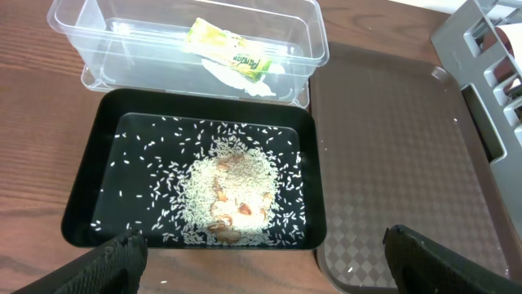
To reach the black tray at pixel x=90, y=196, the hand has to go left.
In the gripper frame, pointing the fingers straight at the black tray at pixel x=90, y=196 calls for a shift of 19 cm left and 10 cm down.
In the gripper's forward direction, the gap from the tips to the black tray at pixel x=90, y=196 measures 17 cm.
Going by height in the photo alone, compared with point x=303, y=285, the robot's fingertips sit higher.
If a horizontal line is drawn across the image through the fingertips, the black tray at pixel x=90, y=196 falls above it.
